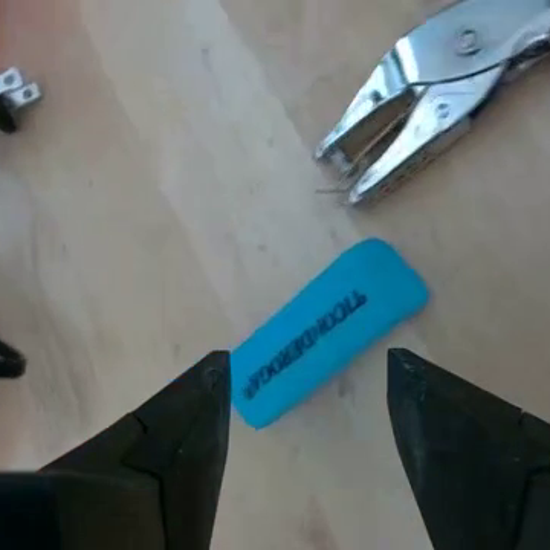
The distance from the fingertips to the blue block at (x=324, y=330) is 2 centimetres.
